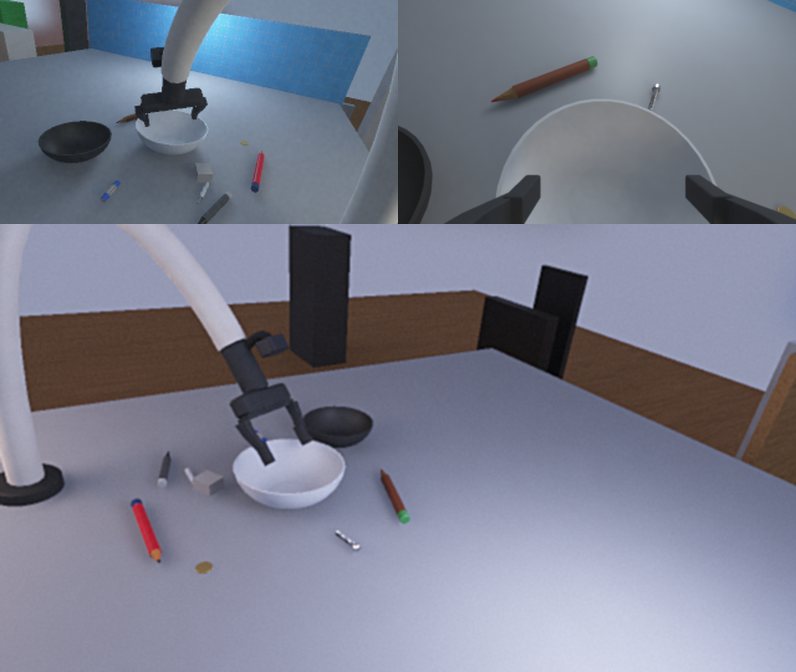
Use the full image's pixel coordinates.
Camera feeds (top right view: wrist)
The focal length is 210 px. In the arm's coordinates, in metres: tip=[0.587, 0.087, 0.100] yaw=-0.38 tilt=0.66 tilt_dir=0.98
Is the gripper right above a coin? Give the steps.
Coin: at (786, 211)
Spot straight below the gripper: (597, 206)
Gap right in the picture ~ 0.202 m
Gap up in the picture ~ 0.000 m
Picture right, in the arm's axes = (cos(yaw), sin(yaw)) = (cos(-0.38), sin(-0.38)) = (0.929, -0.371)
Picture up, in the arm's axes = (-sin(yaw), cos(yaw)) = (0.371, 0.929)
Move = gap right * picture right + gap up * picture up = 0.202 * (0.929, -0.371) + 0.000 * (0.371, 0.929) = (0.188, -0.075) m
New position = tip + move = (0.587, 0.087) + (0.188, -0.075) = (0.775, 0.012) m
Length of the move = sqrt(0.188**2 + (-0.075)**2) = 0.202 m
Lined up (within 0.02 m)? 0.202 >= 0.02, so no
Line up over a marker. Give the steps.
Marker: at (548, 79)
Spot straight below the gripper: (597, 206)
Gap right in the picture ~ -0.062 m
Gap up in the picture ~ 0.142 m
Picture right, in the arm's axes = (cos(yaw), sin(yaw)) = (cos(-0.38), sin(-0.38)) = (0.929, -0.371)
Picture up, in the arm's axes = (-sin(yaw), cos(yaw)) = (0.371, 0.929)
Move = gap right * picture right + gap up * picture up = -0.062 * (0.929, -0.371) + 0.142 * (0.371, 0.929) = (-0.005, 0.155) m
New position = tip + move = (0.587, 0.087) + (-0.005, 0.155) = (0.582, 0.242) m
Length of the move = sqrt((-0.005)**2 + 0.155**2) = 0.155 m
Lined up already (within 0.02 m)? 0.155 >= 0.02, so no
